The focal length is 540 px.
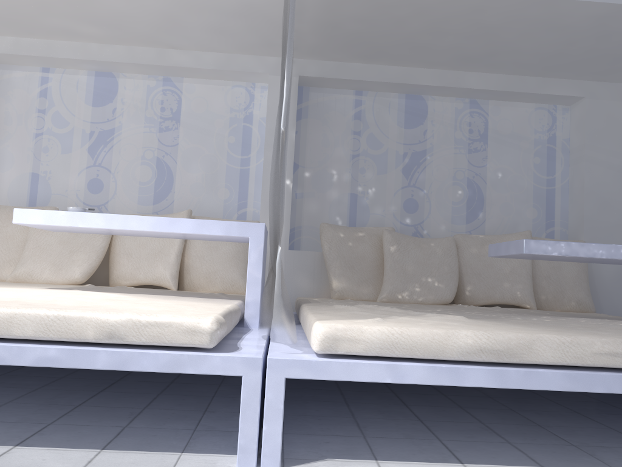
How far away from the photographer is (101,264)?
3.48 metres

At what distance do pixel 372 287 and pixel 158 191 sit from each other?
161 centimetres

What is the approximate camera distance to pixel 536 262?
3.49 m

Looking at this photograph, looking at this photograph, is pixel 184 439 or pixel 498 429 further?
pixel 498 429

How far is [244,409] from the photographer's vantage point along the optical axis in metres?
1.48

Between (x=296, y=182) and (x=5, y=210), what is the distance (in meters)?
1.89

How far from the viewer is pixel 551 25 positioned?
9.87 ft

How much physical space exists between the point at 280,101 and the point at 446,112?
2554 millimetres

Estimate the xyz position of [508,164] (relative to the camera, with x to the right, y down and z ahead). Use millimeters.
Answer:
(1422, -497, 3886)

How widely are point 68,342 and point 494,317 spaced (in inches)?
65.0

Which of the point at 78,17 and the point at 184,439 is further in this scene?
the point at 78,17

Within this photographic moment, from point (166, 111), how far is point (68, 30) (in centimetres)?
77

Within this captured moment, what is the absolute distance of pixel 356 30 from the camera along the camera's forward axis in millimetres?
3190

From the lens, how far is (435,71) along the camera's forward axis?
3.70 meters

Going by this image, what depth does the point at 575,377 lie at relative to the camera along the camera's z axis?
5.05 feet

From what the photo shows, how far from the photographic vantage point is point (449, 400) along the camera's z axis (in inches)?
97.8

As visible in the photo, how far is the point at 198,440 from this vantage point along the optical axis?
168cm

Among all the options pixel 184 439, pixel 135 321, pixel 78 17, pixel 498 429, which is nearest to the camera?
pixel 135 321

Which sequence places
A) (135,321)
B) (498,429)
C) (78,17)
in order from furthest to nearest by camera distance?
(78,17), (498,429), (135,321)

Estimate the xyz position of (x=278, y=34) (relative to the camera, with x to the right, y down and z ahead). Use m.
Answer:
(-0.20, -1.22, 3.30)

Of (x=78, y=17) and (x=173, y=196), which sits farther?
(x=173, y=196)

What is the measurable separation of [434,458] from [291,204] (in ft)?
7.79

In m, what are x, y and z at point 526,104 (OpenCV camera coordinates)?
(1.57, -0.94, 3.93)
